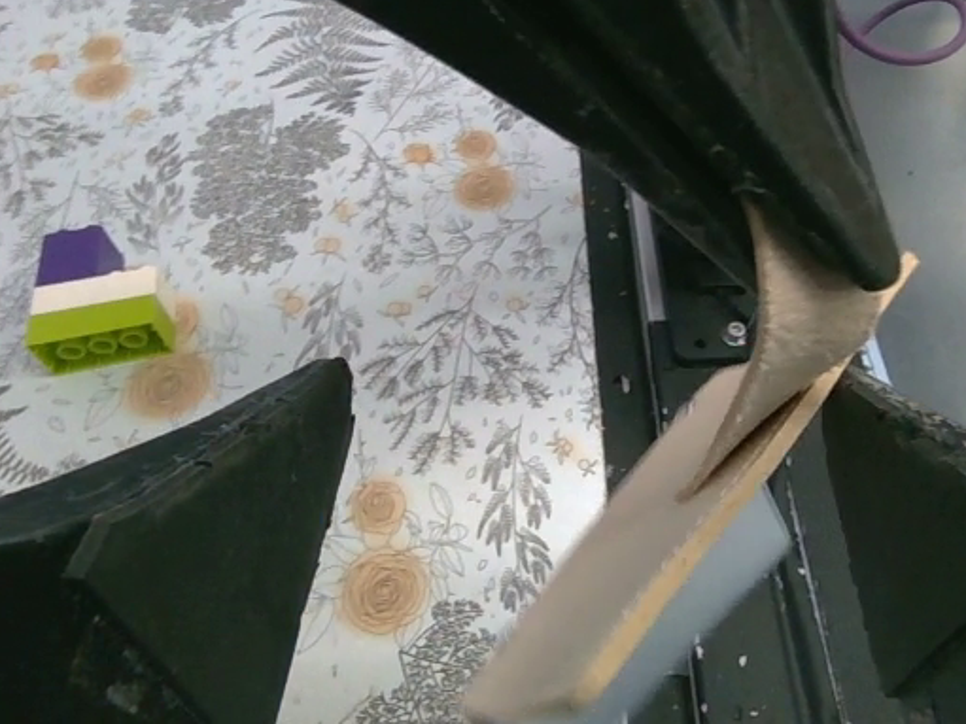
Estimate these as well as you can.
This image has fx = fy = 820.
fingertips → the floral cloth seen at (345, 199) - 416 millimetres.
